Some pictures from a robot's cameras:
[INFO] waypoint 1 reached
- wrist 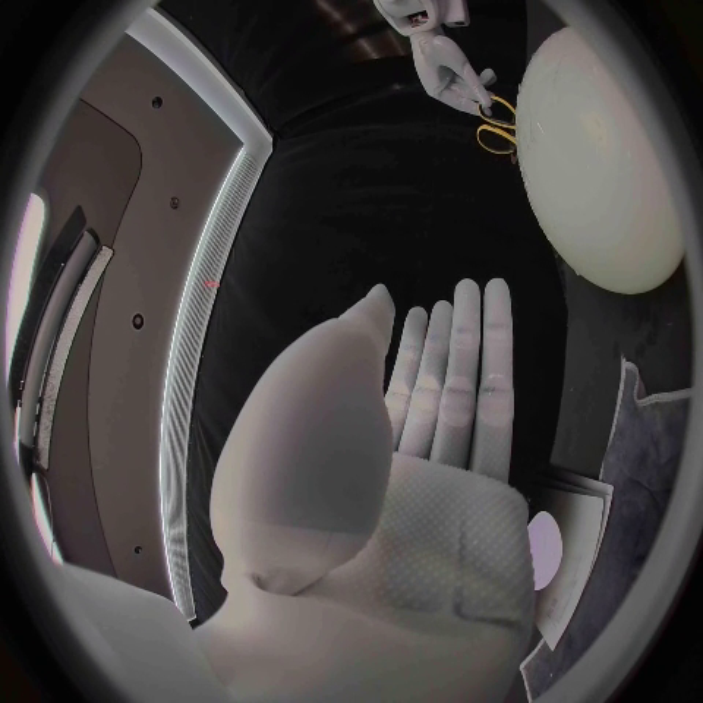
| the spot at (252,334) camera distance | 88 centimeters. |
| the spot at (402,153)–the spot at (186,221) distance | 120 centimeters. |
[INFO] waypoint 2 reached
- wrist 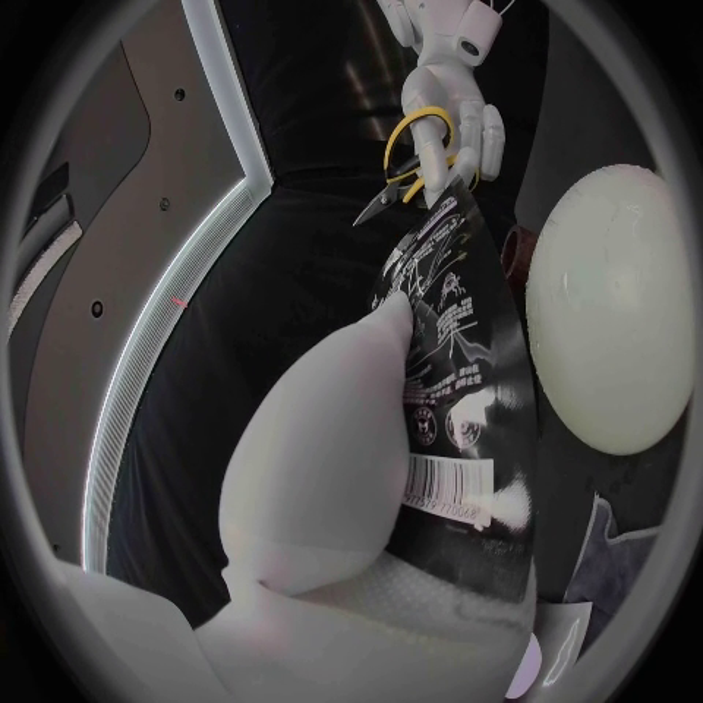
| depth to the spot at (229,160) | 87 centimeters. |
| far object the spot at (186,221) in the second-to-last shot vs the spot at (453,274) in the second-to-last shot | The spot at (186,221) in the second-to-last shot. |
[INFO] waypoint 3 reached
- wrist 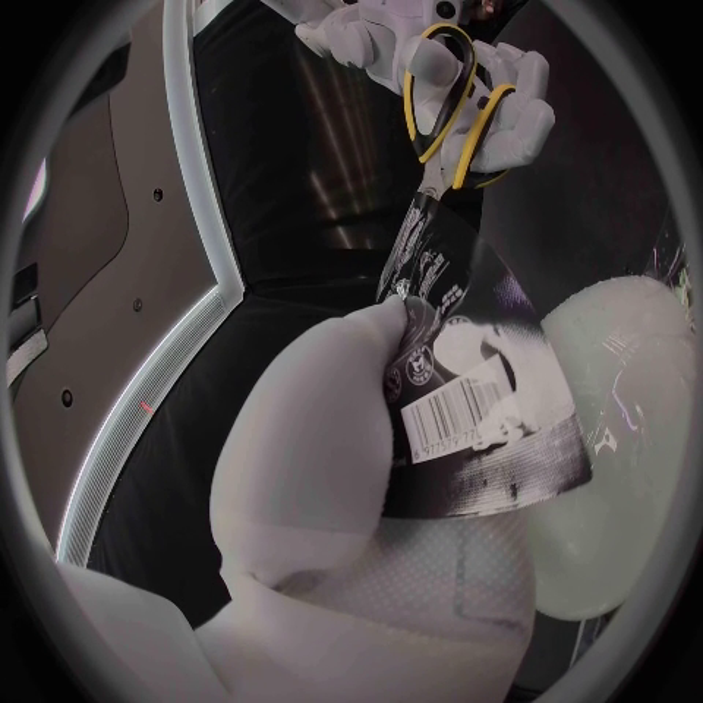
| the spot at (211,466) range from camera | 62 centimeters. |
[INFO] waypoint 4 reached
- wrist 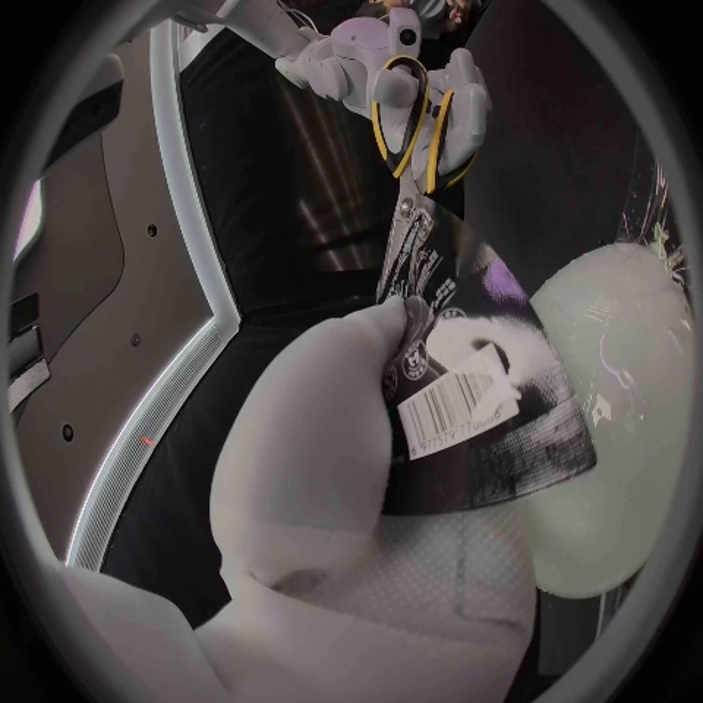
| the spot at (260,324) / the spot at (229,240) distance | 51 centimeters. |
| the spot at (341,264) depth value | 108 centimeters. |
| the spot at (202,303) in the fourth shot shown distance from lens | 107 centimeters. |
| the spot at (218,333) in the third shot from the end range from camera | 81 centimeters. |
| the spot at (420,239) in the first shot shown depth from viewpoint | 63 centimeters. |
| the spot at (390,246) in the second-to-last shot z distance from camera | 99 centimeters. |
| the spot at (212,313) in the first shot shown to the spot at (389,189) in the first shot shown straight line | 115 centimeters. |
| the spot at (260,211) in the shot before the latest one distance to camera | 99 centimeters. |
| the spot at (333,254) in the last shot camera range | 105 centimeters. |
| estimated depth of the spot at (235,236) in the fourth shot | 102 centimeters. |
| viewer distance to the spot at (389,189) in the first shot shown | 70 centimeters. |
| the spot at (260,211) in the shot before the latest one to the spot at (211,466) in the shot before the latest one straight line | 108 centimeters. |
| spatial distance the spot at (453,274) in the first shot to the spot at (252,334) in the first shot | 87 centimeters. |
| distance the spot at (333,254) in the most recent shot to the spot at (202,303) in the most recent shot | 89 centimeters. |
